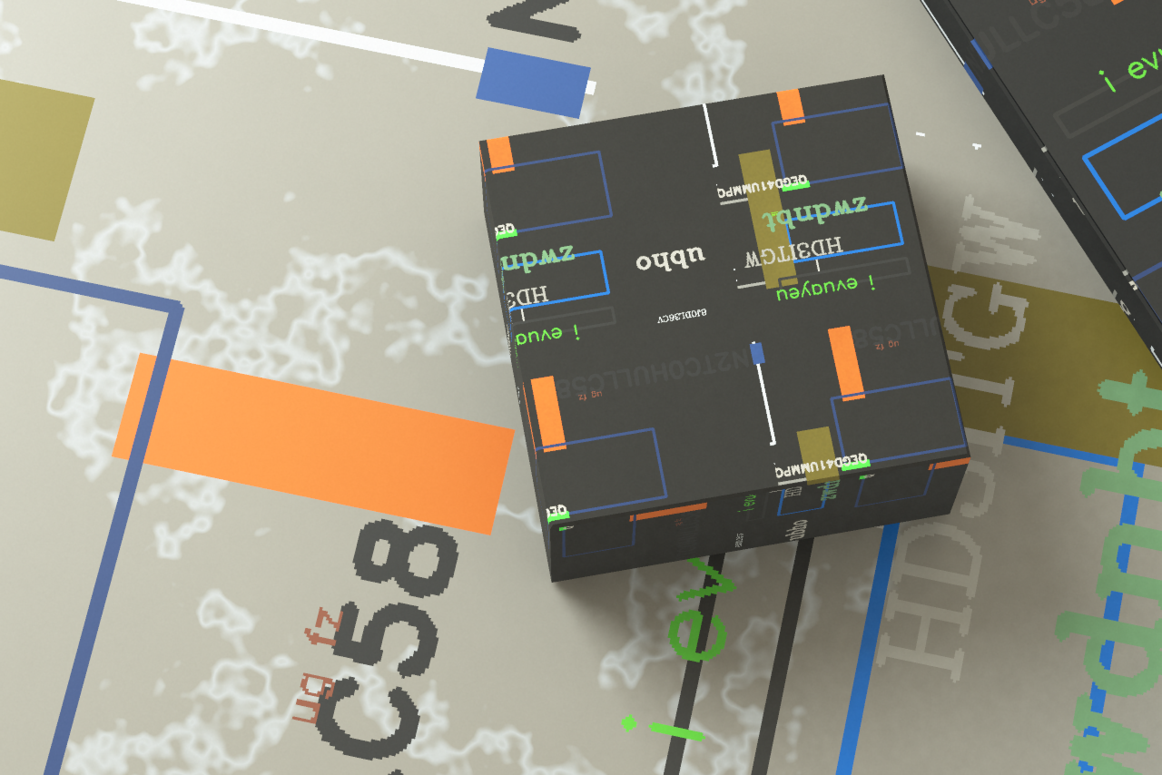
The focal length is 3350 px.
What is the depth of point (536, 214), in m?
0.801
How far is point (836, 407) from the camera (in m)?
0.786
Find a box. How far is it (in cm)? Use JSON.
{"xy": [721, 328], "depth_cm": 79.2}
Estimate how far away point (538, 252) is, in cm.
79.8
